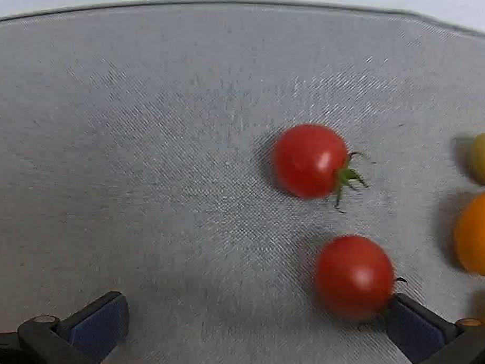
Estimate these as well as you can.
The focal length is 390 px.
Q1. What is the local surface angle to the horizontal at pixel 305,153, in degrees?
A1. Approx. 27°.

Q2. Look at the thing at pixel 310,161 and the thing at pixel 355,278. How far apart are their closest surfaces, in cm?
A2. Approx. 1.8 cm.

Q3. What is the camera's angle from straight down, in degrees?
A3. Approx. 21°.

